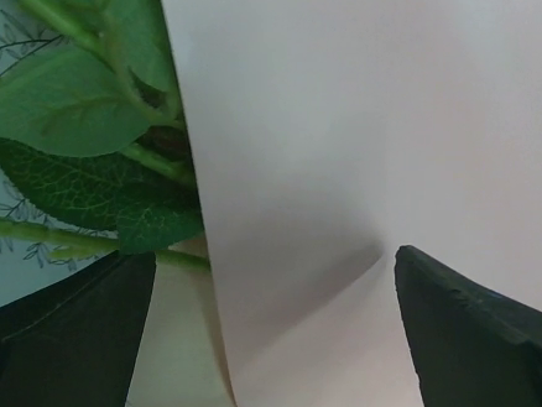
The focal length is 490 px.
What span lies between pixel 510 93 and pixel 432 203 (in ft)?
0.191

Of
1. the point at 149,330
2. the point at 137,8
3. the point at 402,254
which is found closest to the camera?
the point at 137,8

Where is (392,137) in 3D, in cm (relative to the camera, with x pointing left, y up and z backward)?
(-4.7, 2.5, -18.6)

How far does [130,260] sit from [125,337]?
2.0cm

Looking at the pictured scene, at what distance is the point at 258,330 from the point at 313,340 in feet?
0.087

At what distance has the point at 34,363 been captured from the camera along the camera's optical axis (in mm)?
79

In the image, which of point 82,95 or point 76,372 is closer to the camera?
point 76,372

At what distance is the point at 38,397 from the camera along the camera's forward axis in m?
0.081

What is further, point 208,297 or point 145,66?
point 208,297

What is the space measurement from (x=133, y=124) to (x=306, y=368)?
135 mm

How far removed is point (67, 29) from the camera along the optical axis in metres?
0.109

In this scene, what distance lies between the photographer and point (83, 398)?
0.324 ft

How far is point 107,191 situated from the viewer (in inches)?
5.75

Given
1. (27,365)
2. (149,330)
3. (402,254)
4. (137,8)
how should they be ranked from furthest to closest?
(149,330), (402,254), (137,8), (27,365)

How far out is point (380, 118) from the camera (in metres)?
0.181

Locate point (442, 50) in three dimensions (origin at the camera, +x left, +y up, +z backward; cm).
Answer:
(-6.6, 5.9, -18.4)

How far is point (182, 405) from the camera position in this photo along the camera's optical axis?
7.79 inches

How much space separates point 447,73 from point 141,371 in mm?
166

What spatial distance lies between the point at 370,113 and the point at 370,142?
11 millimetres

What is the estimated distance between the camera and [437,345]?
111 millimetres

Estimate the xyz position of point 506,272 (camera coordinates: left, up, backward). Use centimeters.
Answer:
(-11.3, -3.3, -23.1)

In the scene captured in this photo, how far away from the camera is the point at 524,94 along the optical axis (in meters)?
0.206
